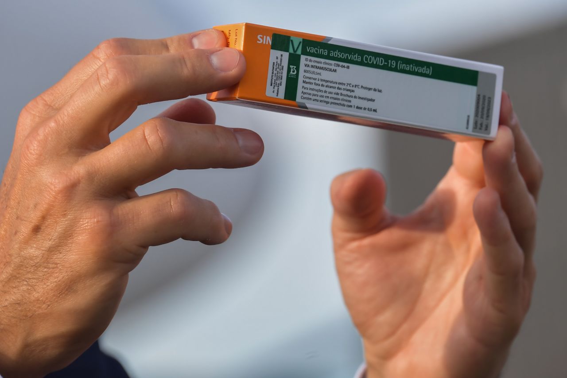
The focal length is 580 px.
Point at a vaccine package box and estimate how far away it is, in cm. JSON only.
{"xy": [363, 84], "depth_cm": 27.3}
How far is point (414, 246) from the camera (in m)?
0.385
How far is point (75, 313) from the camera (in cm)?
25.3
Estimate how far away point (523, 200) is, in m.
0.314
